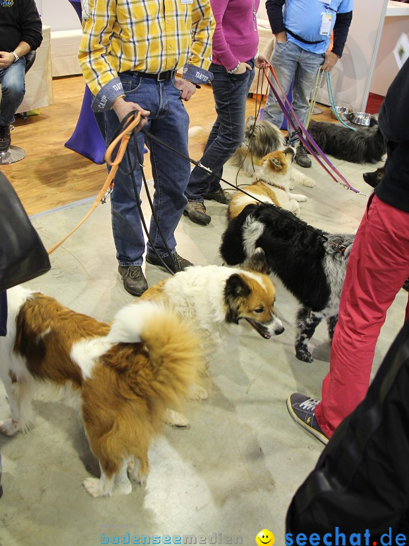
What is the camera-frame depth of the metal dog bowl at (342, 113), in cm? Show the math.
Edges: (331, 111), (353, 113)
Real size across the view: about 25.3 cm
Size in pixels = sqrt((353 - 331)^2 + (113 - 111)^2) = 22 px
Focal length: about 510 px
Depth = focal length * real size / size in pixels = 510 * 25.3 / 22 = 586.5 cm
